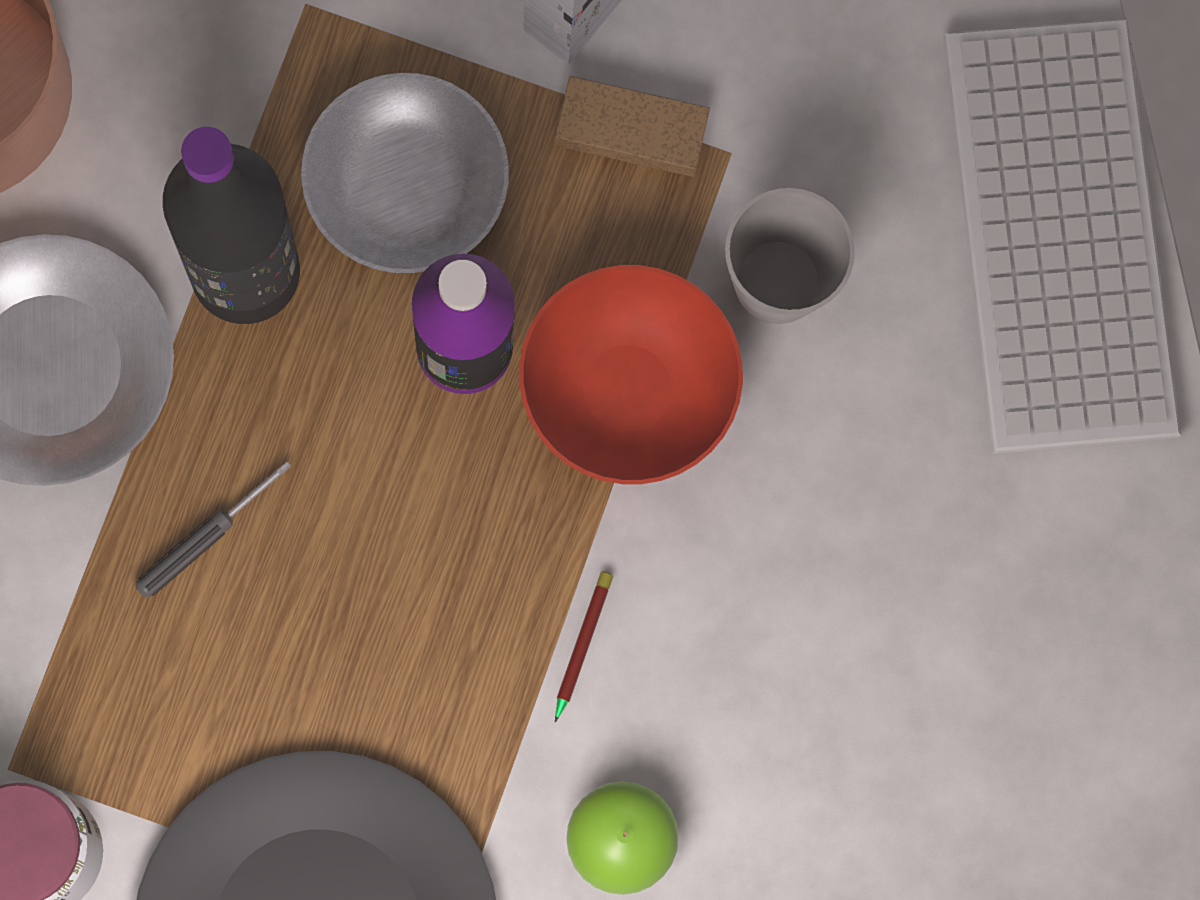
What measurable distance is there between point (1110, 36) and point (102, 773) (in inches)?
34.05

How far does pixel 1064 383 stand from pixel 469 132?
447 millimetres

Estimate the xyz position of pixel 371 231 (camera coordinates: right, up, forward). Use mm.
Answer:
(-158, 151, 2140)

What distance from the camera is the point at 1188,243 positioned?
2953 millimetres

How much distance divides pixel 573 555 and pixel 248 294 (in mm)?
284

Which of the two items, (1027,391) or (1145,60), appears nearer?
(1027,391)

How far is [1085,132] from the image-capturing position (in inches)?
85.09

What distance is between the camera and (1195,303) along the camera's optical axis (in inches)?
115.86

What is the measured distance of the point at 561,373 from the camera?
212.3 cm

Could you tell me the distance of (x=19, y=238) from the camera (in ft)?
6.93

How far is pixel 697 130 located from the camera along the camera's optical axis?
7.040 feet

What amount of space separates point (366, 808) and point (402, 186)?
431 millimetres

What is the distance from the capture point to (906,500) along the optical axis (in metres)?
2.13

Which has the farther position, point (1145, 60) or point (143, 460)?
point (1145, 60)

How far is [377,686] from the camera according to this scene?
209.0 cm

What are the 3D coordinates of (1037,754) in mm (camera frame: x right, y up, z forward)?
(297, -207, 2098)

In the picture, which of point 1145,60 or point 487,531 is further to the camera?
point 1145,60
